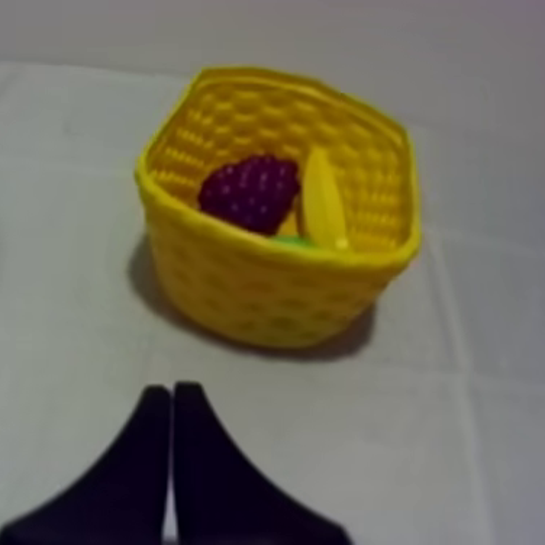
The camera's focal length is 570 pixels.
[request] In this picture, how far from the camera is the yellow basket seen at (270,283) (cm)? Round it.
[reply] About 31 cm.
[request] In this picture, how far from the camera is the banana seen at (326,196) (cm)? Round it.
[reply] About 44 cm.
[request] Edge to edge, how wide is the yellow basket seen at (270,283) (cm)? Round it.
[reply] About 18 cm.
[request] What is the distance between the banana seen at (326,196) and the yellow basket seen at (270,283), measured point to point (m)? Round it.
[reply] About 0.16 m.
